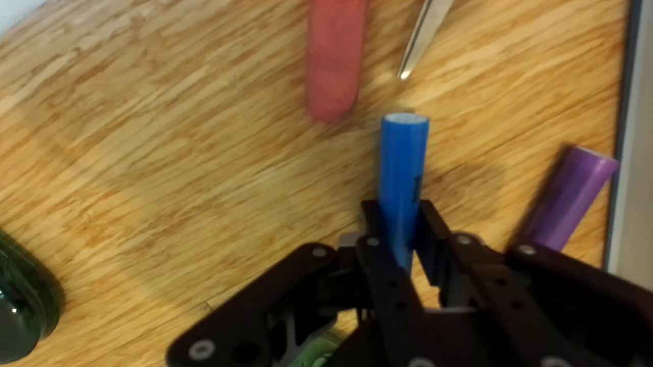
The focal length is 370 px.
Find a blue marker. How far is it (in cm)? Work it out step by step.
Position in the image: (403, 157)
Endpoints: (379, 190), (419, 194)
Span in pixels = sqrt((419 - 379)^2 + (194 - 190)^2) = 40 px
Actual span: about 1.6 cm
Depth = focal length * actual span / span in pixels = 370 * 1.6 / 40 = 14.8 cm
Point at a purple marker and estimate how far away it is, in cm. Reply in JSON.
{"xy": [571, 199], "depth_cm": 16.2}
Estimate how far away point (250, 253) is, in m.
0.182
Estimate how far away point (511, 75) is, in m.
0.156
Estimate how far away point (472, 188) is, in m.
0.175
